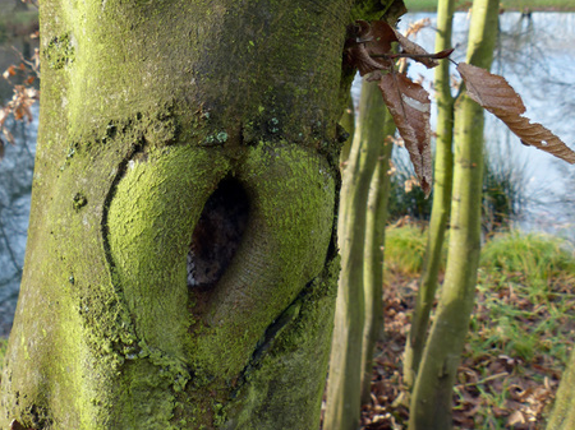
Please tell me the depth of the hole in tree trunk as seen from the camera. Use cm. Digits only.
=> 43.4
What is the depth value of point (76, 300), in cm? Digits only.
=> 38.1
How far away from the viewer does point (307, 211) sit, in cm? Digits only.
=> 38.6
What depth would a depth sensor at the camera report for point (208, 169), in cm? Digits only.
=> 37.2
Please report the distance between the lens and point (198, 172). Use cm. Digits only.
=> 37.1
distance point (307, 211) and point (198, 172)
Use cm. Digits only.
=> 6.5
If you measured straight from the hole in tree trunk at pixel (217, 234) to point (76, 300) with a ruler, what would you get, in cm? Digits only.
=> 9.6
